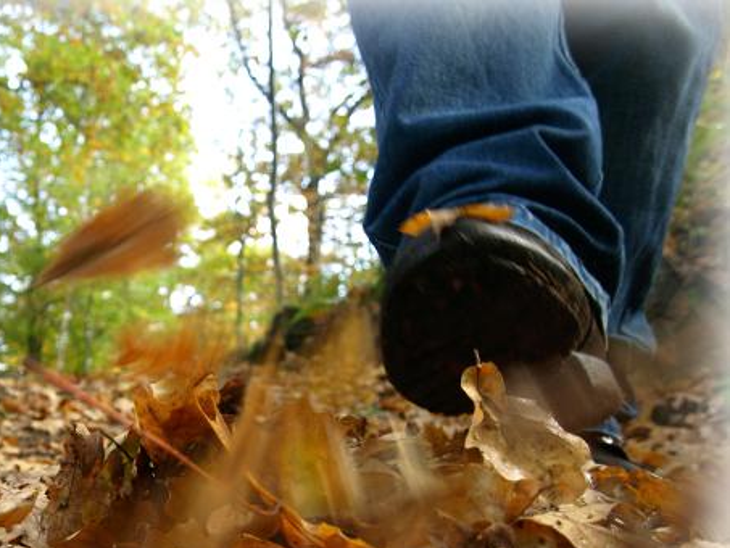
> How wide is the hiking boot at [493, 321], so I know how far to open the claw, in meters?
Around 0.106 meters.
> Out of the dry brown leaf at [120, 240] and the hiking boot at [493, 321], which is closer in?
The dry brown leaf.
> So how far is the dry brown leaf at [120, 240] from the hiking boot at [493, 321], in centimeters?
Around 22.6 centimeters.
